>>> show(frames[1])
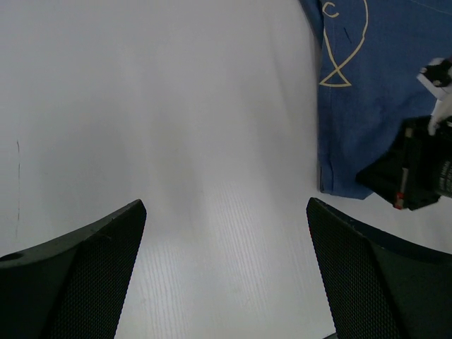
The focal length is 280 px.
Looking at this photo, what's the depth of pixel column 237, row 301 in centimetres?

33

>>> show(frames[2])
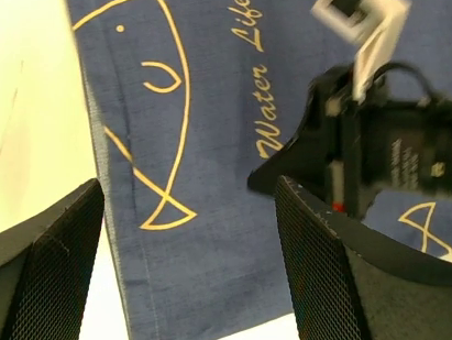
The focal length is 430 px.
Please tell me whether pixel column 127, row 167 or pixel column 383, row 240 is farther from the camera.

pixel column 127, row 167

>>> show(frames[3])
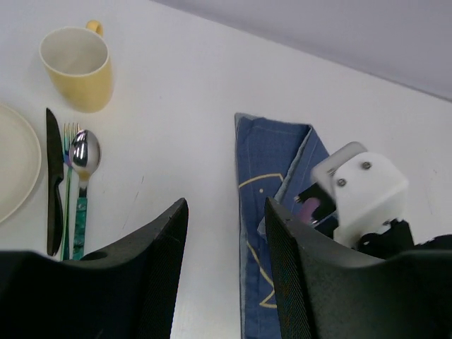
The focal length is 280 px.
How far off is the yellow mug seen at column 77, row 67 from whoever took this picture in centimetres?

40

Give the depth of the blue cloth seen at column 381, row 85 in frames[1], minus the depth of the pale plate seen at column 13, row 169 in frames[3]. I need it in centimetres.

8

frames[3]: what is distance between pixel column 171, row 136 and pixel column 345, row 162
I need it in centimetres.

32

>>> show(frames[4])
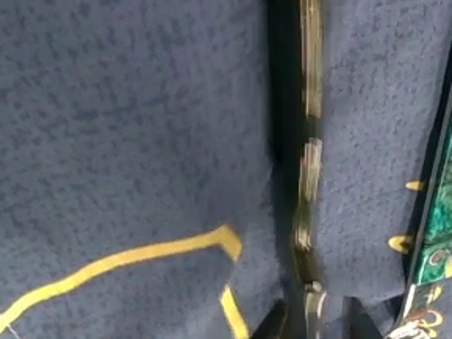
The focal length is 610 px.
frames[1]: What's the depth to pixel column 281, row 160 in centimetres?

38

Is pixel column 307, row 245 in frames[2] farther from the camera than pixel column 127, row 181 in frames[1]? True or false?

False

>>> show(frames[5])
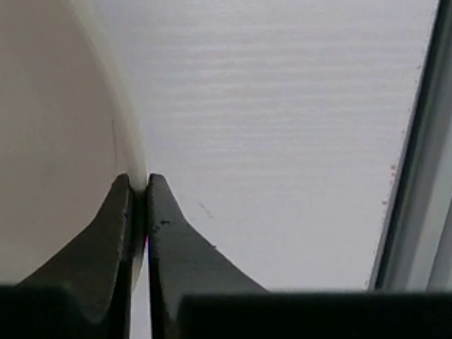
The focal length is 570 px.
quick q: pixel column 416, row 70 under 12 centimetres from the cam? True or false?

False

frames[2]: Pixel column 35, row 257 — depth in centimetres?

9

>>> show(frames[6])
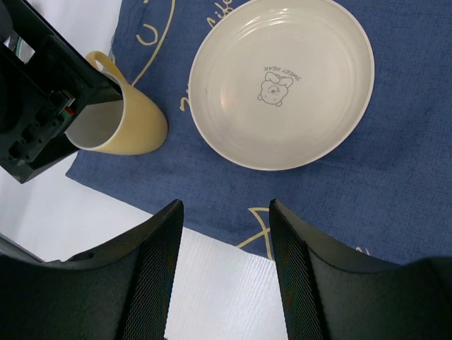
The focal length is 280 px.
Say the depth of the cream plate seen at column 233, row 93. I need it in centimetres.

33

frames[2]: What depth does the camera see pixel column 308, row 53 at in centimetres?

42

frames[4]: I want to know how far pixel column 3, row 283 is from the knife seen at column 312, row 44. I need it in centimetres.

9

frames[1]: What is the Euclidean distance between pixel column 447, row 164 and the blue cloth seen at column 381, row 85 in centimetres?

24

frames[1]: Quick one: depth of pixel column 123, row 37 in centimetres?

33

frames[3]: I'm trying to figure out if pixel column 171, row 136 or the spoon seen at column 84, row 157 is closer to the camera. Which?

spoon seen at column 84, row 157

